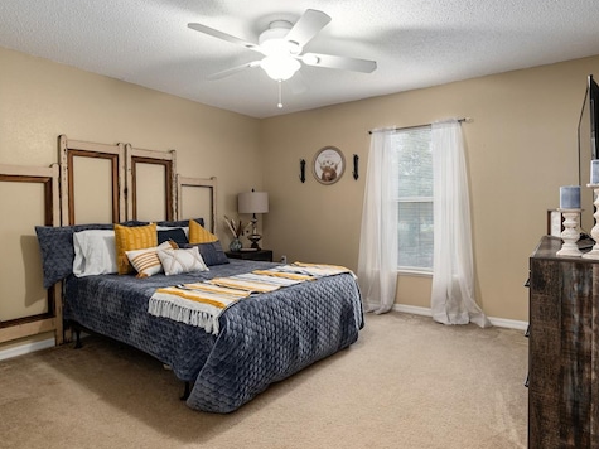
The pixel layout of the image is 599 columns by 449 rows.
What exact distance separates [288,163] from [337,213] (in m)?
1.06

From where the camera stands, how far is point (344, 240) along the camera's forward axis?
510 cm

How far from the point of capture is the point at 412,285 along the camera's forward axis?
460 centimetres

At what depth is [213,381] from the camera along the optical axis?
231 centimetres

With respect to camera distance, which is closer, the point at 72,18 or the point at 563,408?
the point at 563,408

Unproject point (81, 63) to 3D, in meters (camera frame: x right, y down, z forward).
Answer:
(-1.99, -1.47, 3.60)

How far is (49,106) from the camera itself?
355cm

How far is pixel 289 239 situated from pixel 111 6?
3.58 meters

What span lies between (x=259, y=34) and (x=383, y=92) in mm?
2012

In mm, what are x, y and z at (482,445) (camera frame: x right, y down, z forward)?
(922, 1113, 2063)

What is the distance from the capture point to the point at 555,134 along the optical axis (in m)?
3.69

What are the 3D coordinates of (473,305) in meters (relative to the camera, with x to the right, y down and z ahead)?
(1.77, 0.82, 4.11)

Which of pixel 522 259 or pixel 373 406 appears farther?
pixel 522 259

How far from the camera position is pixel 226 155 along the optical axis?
17.5 feet

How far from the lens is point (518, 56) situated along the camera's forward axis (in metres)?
3.47

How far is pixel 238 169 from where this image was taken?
18.2ft

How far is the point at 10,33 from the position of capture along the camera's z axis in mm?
2971

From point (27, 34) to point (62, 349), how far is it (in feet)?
8.47

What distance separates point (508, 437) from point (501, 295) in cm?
215

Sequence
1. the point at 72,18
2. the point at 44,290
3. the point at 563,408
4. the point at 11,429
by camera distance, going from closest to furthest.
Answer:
the point at 563,408, the point at 11,429, the point at 72,18, the point at 44,290

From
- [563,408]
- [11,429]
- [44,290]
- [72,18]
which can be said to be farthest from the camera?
[44,290]

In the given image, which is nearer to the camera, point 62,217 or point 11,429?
point 11,429

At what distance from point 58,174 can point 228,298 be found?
7.29 ft
